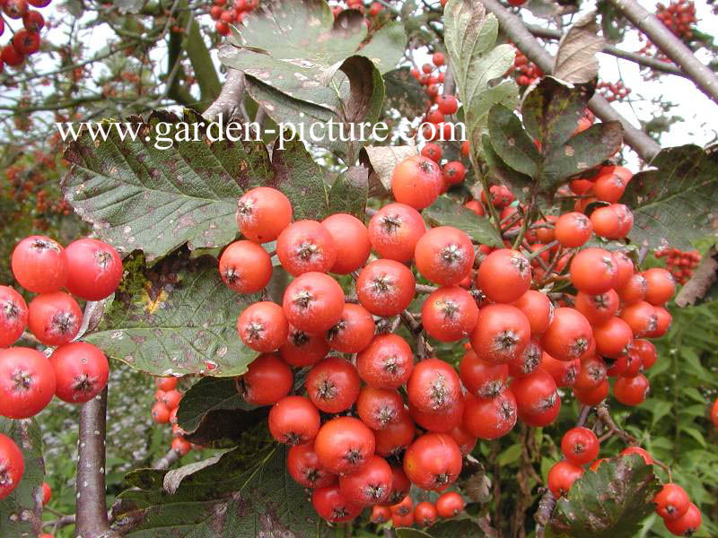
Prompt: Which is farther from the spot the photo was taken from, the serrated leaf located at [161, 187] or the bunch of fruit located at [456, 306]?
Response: The serrated leaf

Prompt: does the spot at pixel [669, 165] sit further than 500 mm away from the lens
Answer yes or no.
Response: No

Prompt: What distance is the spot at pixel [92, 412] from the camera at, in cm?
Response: Approx. 21.7 cm

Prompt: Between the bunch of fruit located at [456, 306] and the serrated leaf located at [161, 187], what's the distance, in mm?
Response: Approx. 75 mm

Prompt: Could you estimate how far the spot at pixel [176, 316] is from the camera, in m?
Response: Approx. 0.187 m

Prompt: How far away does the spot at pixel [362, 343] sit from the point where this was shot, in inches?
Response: Approx. 6.5 in

